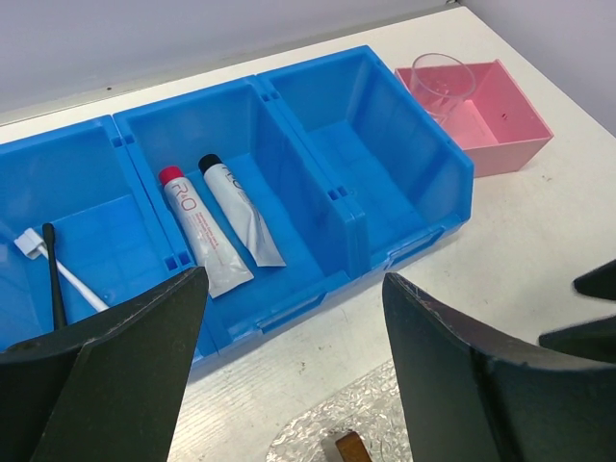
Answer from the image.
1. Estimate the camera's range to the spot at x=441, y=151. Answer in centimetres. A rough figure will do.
40 centimetres.
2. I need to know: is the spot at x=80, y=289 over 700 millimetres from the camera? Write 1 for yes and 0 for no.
0
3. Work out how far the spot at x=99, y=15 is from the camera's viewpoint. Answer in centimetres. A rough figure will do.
About 46 centimetres from the camera.
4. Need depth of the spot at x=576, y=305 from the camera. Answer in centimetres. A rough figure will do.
It's roughly 45 centimetres from the lens.
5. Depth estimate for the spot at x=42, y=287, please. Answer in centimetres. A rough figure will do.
The camera is 37 centimetres from the spot at x=42, y=287.
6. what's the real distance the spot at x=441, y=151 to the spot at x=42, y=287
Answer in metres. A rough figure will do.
0.43 metres
